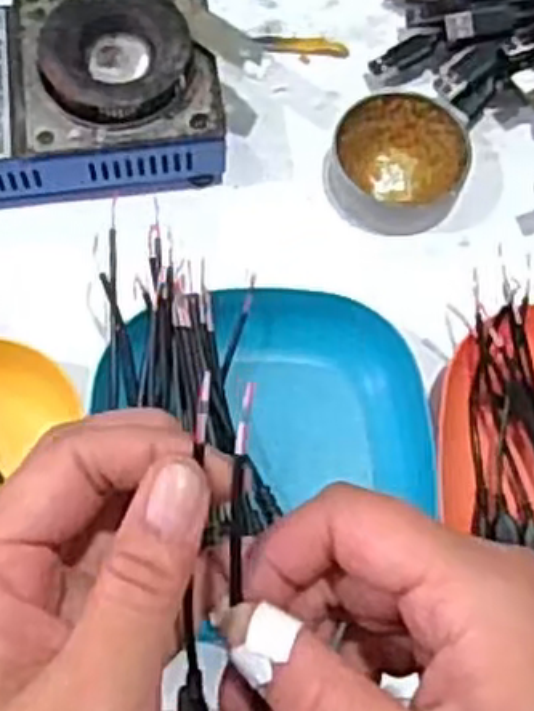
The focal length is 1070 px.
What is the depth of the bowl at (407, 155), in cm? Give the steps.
Endpoints: (325, 166), (472, 165)
Real size ~ 7.0 cm
Size in the image = sqrt((472 - 325)**2 + (166 - 165)**2) = 147 px
Distance = focal length * real size / size in the image = 1070 * 7.0 / 147 = 51.0 cm
